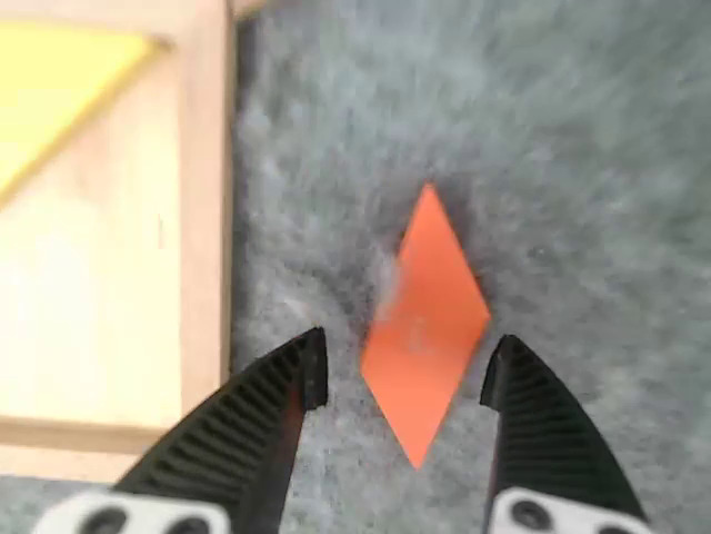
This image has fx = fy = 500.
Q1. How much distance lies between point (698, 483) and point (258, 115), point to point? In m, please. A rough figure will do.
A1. 0.16 meters

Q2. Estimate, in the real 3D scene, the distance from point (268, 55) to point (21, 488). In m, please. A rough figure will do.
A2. 0.14 meters

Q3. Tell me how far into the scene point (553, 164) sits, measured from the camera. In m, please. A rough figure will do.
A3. 0.12 meters

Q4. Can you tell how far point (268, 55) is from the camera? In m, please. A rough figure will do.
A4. 0.11 meters

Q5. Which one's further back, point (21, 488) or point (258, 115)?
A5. Point (21, 488)

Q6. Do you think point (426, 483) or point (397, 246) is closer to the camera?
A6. Point (397, 246)

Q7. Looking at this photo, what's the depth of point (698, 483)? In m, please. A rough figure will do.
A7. 0.15 meters

